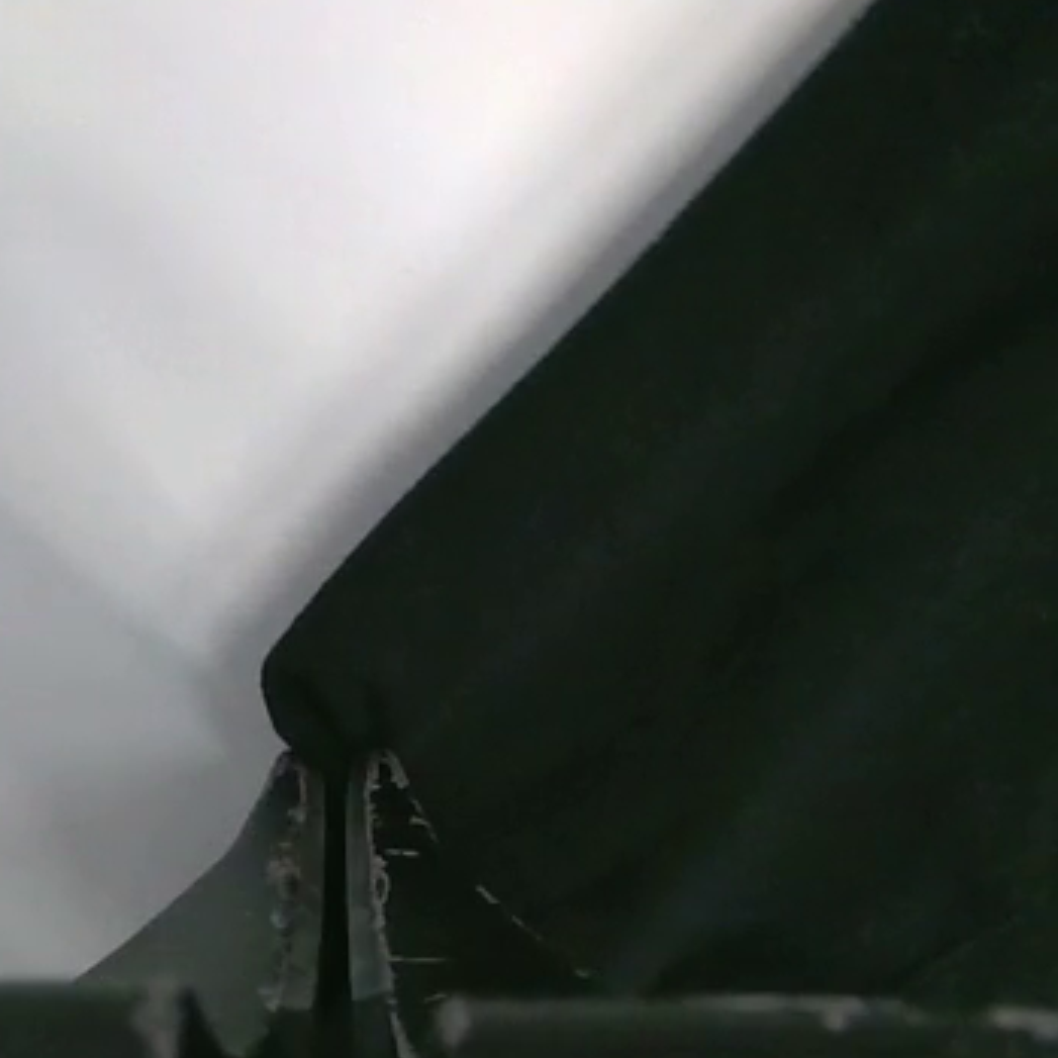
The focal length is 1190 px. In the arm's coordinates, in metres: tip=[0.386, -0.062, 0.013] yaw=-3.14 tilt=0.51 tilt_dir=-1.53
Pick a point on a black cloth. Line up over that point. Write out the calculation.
Black cloth: pixel (844, 635)
Spot straight below the gripper: (346, 764)
Gap right in the picture ≈ 0.062 m
Gap up in the picture ≈ 0.018 m
Picture right, in the arm's axes = (cos(yaw), sin(yaw)) = (cos(-3.14), sin(-3.14)) = (-1.000, -0.002)
Picture up, in the arm's axes = (-sin(yaw), cos(yaw)) = (0.002, -1.000)
Move = gap right × picture right + gap up × picture up = 0.062 × (-1.000, -0.002) + 0.018 × (0.002, -1.000) = (-0.062, -0.018) m
Goal = tip + move = (0.386, -0.062) + (-0.062, -0.018) = (0.324, -0.080) m
Length of the move = √((-0.062)² + (-0.018)²) = 0.065 m
Lined up before moving (within 0.02 m)? 0.065 ≥ 0.02, so no
